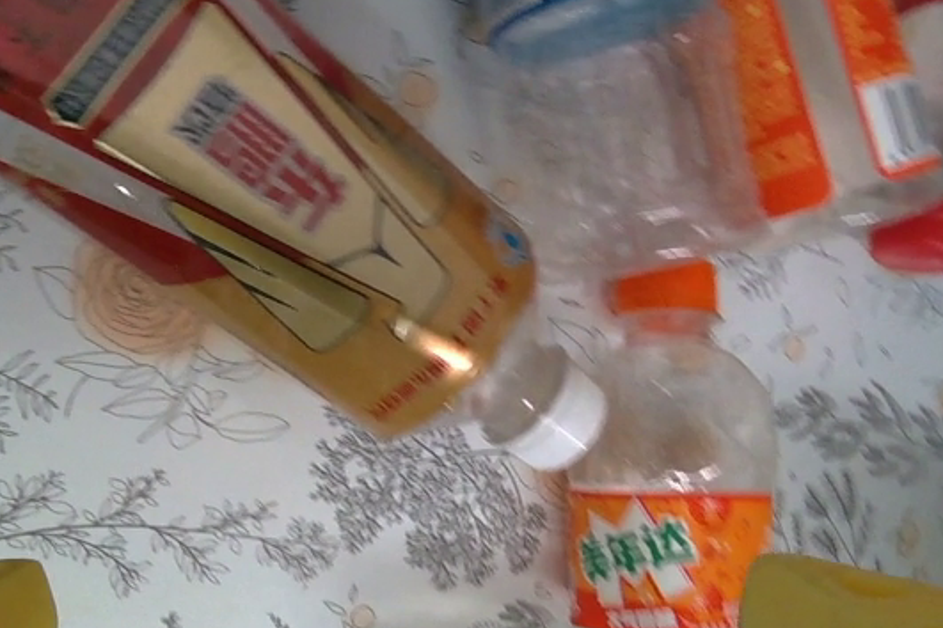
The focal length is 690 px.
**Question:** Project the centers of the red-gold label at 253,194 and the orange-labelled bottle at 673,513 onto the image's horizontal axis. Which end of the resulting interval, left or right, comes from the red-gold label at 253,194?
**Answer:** left

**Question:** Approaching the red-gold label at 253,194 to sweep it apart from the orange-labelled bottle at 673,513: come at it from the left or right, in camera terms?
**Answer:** right

